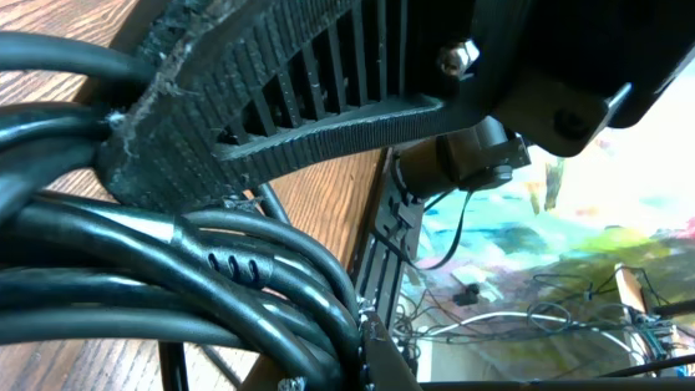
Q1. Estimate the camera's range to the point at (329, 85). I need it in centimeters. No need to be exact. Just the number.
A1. 7

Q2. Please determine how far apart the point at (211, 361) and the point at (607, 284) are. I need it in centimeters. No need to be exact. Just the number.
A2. 135

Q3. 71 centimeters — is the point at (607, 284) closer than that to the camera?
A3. No

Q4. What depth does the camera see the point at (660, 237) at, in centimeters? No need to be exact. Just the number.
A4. 120

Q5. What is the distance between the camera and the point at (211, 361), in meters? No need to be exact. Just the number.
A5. 0.28

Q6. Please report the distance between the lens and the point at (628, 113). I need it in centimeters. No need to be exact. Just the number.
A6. 9

